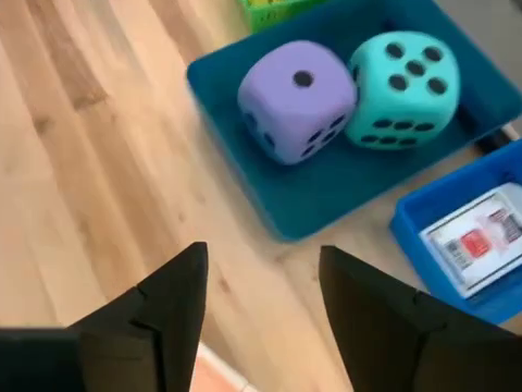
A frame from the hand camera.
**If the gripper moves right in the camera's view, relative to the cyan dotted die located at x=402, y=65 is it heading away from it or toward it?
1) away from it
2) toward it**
2

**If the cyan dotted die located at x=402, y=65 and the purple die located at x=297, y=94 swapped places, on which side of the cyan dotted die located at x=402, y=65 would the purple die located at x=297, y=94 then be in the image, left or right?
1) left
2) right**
2

